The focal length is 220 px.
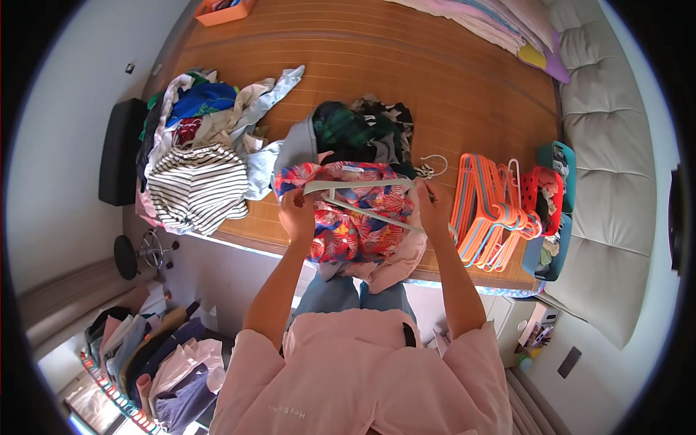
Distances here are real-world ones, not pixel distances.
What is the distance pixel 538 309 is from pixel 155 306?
2286mm

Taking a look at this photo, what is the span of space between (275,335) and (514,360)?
1422mm

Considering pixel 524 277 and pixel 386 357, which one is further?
pixel 524 277

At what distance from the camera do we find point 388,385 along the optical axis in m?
0.218

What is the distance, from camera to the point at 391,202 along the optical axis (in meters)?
0.607

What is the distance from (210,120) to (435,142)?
2.639 ft

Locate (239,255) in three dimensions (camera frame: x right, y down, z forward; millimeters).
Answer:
(-685, 228, 1304)

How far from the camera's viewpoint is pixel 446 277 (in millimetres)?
381

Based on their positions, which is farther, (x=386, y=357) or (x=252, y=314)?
(x=252, y=314)

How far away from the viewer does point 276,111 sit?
70.8 centimetres

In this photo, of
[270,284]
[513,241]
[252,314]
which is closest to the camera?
[252,314]

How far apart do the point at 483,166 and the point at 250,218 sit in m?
0.854

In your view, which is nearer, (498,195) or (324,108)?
(324,108)

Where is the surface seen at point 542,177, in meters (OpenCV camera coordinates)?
(0.658, -0.142, 0.520)

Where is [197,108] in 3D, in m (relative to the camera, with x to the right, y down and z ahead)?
(-0.521, -0.389, 0.577)

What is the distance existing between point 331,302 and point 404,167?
1.539ft

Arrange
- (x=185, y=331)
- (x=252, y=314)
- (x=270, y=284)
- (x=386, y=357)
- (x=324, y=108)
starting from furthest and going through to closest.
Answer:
(x=185, y=331) → (x=324, y=108) → (x=270, y=284) → (x=252, y=314) → (x=386, y=357)

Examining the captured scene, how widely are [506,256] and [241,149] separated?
1.028 metres

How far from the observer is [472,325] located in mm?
324

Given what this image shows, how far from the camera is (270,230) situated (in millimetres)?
770

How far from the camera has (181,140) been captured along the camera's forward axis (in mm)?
576

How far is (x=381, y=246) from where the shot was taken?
0.648 metres

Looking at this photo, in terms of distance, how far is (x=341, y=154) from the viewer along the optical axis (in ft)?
1.792
